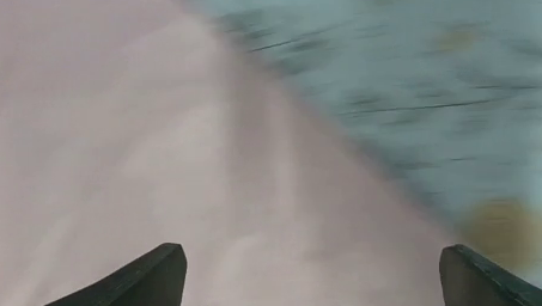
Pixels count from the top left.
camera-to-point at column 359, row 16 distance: 23.1 centimetres.
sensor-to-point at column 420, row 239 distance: 23.4 centimetres.
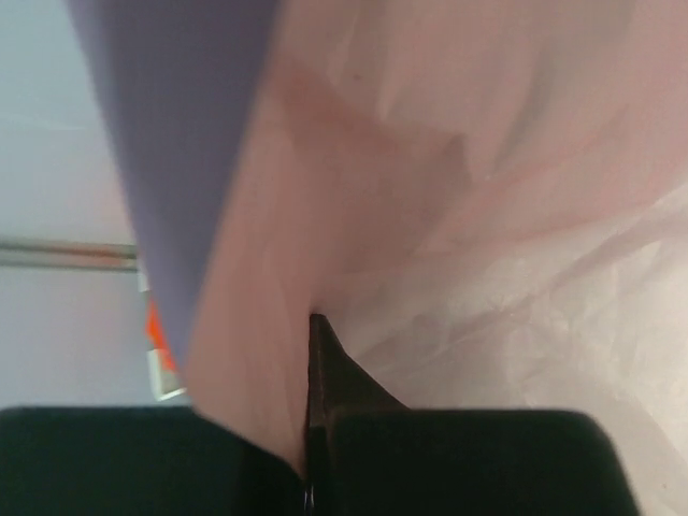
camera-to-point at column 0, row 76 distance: 31.6 centimetres.
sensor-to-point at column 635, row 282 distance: 25.8 centimetres.
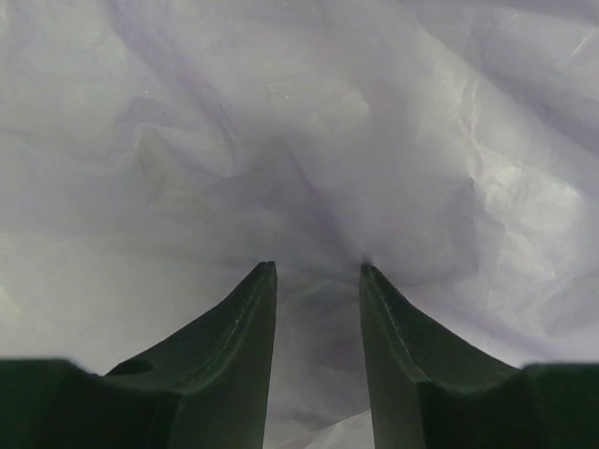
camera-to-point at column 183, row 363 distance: 7.6 centimetres.
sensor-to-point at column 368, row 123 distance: 12.1 centimetres.
